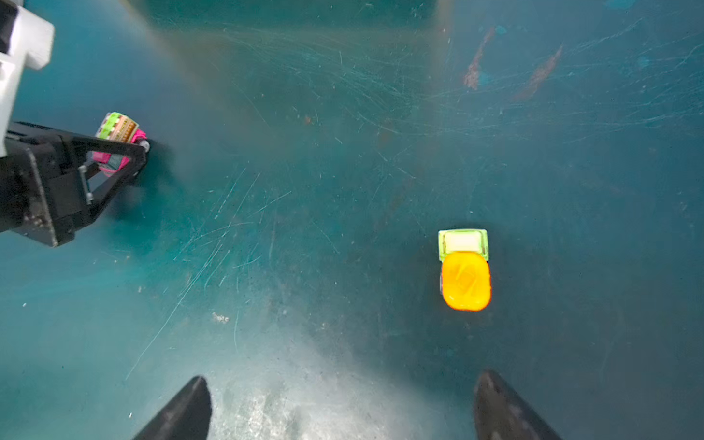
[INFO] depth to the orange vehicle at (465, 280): 7.3 inches
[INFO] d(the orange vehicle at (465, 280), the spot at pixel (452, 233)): 1.2 inches
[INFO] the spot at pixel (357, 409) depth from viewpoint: 8.3 inches
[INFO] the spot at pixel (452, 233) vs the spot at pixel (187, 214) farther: the spot at pixel (187, 214)
